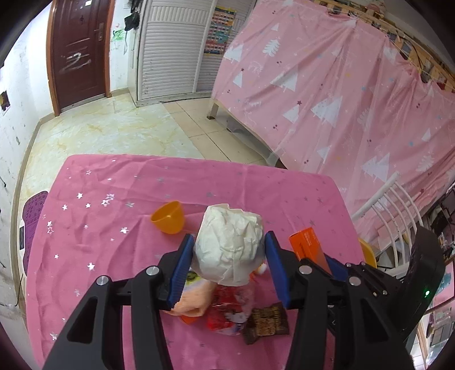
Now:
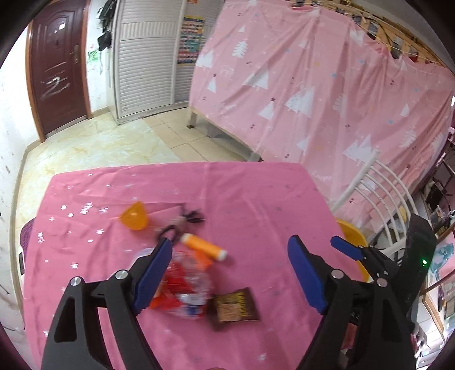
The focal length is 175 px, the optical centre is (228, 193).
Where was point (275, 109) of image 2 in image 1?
[300, 113]
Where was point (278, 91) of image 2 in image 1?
[305, 95]
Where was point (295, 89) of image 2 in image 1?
[323, 96]
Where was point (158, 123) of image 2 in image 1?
[178, 110]
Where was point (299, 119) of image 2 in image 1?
[323, 127]
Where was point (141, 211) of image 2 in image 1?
[178, 214]
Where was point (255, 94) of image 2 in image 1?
[282, 95]
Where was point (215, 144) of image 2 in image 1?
[234, 138]
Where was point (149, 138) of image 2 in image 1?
[168, 124]
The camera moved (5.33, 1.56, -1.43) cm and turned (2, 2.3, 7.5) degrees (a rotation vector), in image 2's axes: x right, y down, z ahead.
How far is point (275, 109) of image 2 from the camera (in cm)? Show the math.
In image 1: (300, 113)
Lens distortion: too large to triangulate
Depth by eye ≈ 110.6 cm
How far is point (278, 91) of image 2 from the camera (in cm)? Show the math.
In image 1: (305, 95)
Lens distortion: too large to triangulate
Depth by eye ≈ 103.7 cm
